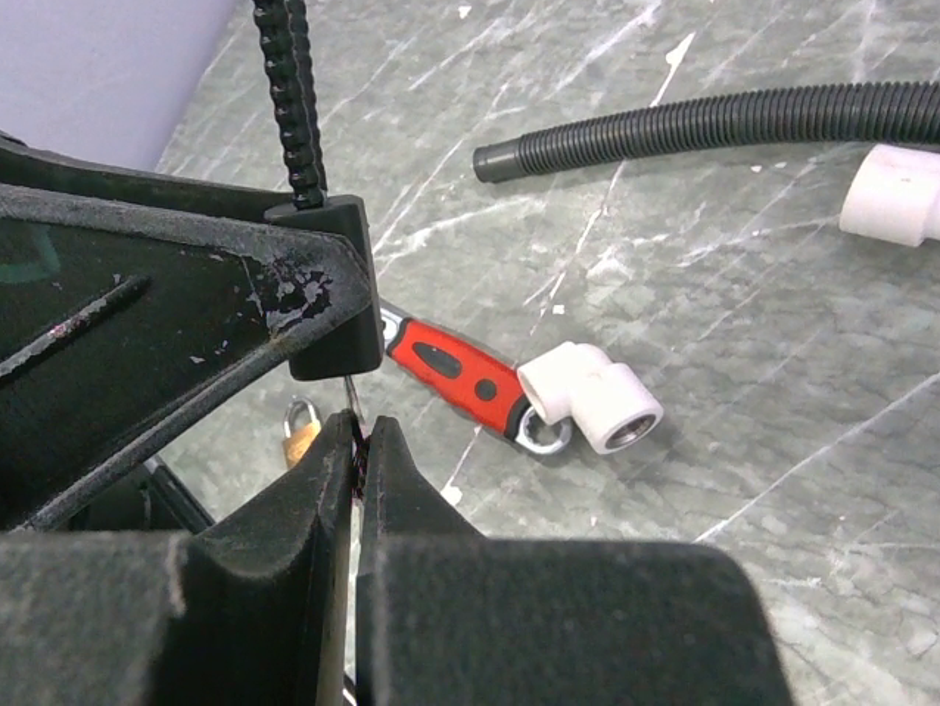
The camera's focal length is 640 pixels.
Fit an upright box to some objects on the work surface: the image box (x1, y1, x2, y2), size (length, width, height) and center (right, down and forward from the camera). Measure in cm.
- white PVC pipe elbow: [517, 342, 664, 454], [5.4, 4.8, 4.0], [6.3, 2.3, 33.3] cm

